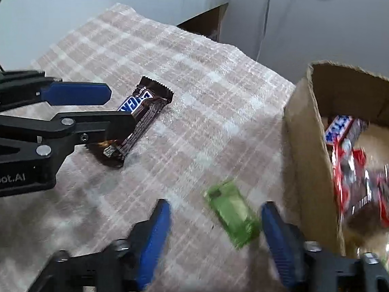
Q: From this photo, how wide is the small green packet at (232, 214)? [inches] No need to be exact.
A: 1 inch
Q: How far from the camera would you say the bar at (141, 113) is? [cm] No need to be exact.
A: 15 centimetres
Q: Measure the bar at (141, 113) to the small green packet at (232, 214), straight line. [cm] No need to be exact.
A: 10 centimetres
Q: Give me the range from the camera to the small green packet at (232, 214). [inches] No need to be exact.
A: 6 inches
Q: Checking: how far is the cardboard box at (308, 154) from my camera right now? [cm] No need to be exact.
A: 13 centimetres
